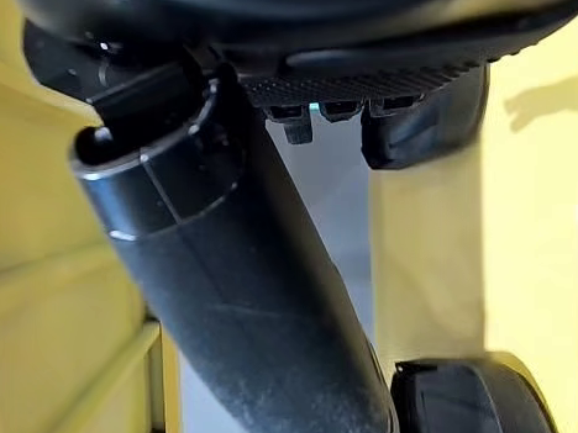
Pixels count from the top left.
Q1. Depth comparison between the surface at x=442, y=109 and the surface at x=499, y=115: which is farther?
A1. the surface at x=442, y=109

Q2. Check whether the distance from the camera to the surface at x=194, y=178 exceeds 0.03 metres. Return a boolean.
A2. true

Q3. What depth would a depth sensor at the camera report for the surface at x=215, y=392?
A3. roughly 0.075 metres

Q4. What's farther from the viewpoint: the surface at x=122, y=88 or the surface at x=466, y=332?
A4. the surface at x=466, y=332

Q5. How far from the camera would you say the surface at x=93, y=9 is?
A5. roughly 0.046 metres

